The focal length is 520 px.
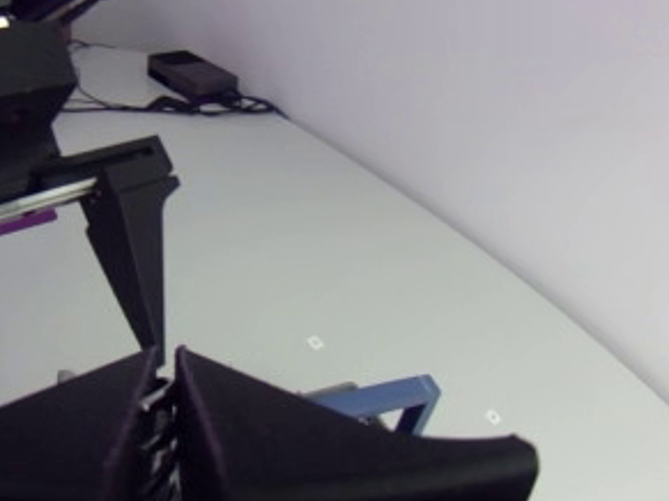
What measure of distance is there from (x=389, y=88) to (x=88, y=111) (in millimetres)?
626

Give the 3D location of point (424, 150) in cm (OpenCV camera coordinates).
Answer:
(16.2, -16.9, 89.7)

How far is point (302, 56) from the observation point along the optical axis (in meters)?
1.03

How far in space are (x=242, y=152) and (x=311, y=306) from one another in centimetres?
41.3

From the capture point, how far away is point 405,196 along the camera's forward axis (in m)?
0.94

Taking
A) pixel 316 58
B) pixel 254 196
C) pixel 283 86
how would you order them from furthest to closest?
pixel 283 86 → pixel 316 58 → pixel 254 196

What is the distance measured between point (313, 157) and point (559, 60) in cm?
50.0

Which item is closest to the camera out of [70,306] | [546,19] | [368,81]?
[70,306]

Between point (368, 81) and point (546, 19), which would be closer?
point (546, 19)

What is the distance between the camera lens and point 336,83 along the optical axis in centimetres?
99.4

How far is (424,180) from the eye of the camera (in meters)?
0.92

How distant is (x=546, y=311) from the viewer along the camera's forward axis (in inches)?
29.73

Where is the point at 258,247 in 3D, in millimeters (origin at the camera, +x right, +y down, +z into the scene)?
(-107, -5, 735)

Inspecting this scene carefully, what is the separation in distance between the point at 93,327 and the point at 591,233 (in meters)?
0.69

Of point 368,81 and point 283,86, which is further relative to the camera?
point 283,86

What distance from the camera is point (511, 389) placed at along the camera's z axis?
0.62 metres

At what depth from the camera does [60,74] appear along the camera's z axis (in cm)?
14.5

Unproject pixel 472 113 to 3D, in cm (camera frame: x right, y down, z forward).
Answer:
(23.1, -21.0, 80.5)

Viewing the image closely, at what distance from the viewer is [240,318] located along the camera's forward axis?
615 millimetres

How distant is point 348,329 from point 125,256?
0.45m

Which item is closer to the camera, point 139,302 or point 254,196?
point 139,302

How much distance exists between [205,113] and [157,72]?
231mm

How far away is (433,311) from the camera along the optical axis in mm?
703
